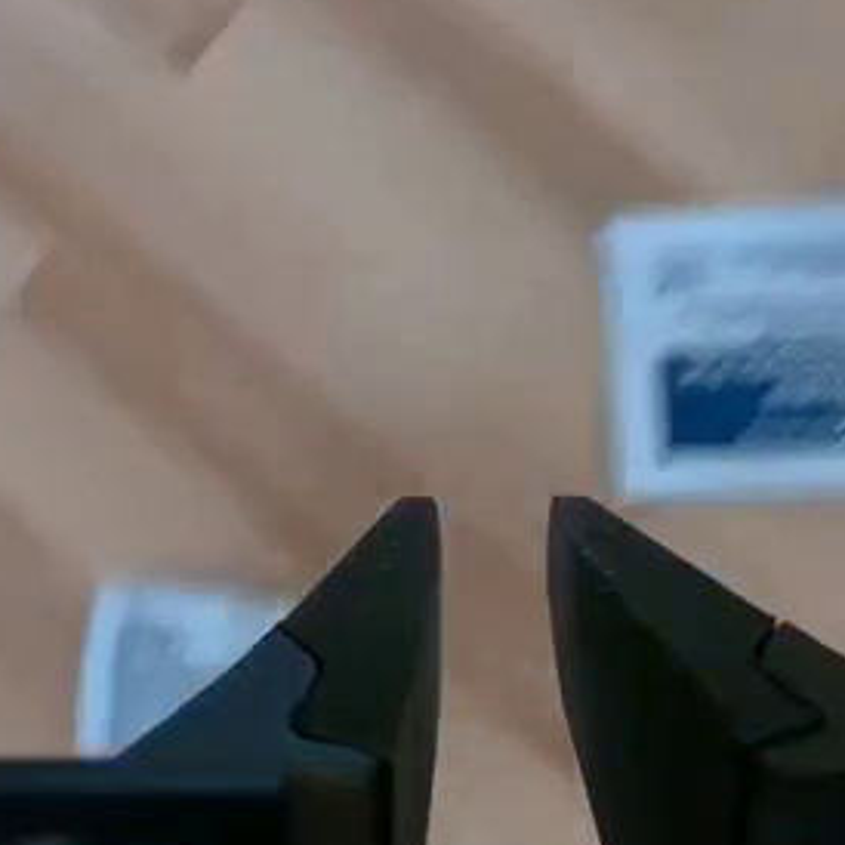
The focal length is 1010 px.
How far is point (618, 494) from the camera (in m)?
0.18
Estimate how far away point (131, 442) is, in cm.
19.4
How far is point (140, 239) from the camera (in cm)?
19.4
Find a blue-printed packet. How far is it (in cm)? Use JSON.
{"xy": [757, 291], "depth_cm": 17.7}
